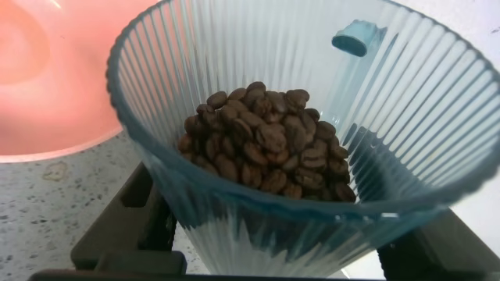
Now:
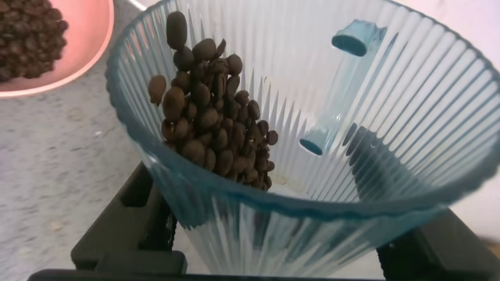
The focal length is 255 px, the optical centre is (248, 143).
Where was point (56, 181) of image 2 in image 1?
out of view
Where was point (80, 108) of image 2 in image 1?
[69, 163]
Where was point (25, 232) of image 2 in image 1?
out of view
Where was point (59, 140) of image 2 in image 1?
[22, 205]
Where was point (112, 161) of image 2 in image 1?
hidden
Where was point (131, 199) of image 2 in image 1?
on the gripper
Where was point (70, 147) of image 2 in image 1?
[35, 217]
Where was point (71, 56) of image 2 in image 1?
[88, 101]
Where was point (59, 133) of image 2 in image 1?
[26, 194]
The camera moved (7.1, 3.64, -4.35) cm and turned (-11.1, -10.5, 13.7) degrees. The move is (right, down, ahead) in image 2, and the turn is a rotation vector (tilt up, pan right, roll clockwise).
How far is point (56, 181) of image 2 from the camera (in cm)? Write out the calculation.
In image 1: out of view, so can't triangulate
Depth ≈ 22.0 cm
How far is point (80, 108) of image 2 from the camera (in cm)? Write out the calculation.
In image 1: (69, 163)
Lens distortion: small
Corrected for the turn = (69, 163) rotated by (11.1, 10.5, -13.7) degrees = (135, 147)
Disparity in x = 135 − 80 = 55 px
Pixels from centre = 135 − 248 = -113 px
Depth = (focal length × move right − pixels from centre × move ahead) ÷ disparity = (255 × 7.1 − (-113) × (-4.35)) ÷ 55 = (1810.5 − 491.55) ÷ 55 = 1318.95 ÷ 55 = 24.0 cm
